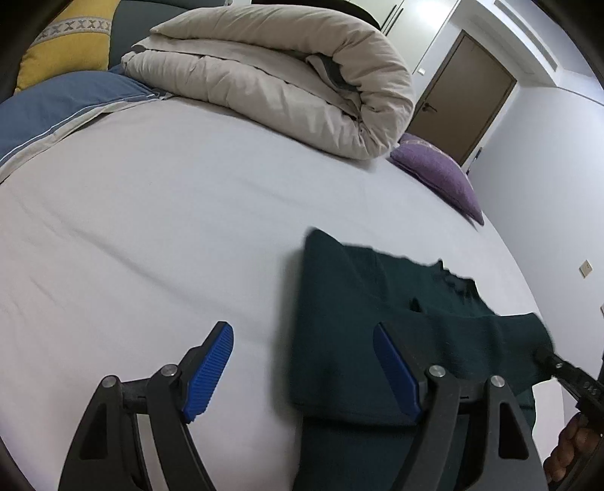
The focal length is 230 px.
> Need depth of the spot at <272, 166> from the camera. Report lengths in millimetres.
346
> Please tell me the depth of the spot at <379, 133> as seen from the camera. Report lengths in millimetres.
415
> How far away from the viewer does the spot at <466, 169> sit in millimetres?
2214
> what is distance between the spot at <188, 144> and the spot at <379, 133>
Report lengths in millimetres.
374
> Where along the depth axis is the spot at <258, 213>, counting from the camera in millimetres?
256
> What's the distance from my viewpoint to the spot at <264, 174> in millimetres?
320
